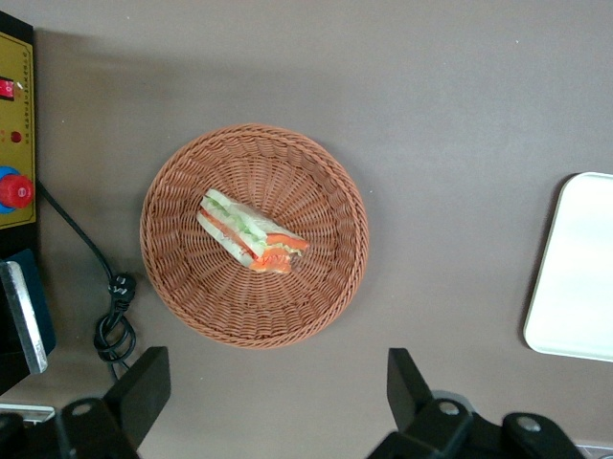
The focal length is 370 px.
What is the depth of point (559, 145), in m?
0.49
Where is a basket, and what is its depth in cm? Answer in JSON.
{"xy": [172, 277], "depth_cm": 50.1}
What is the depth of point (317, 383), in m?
0.57
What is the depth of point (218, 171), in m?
0.50
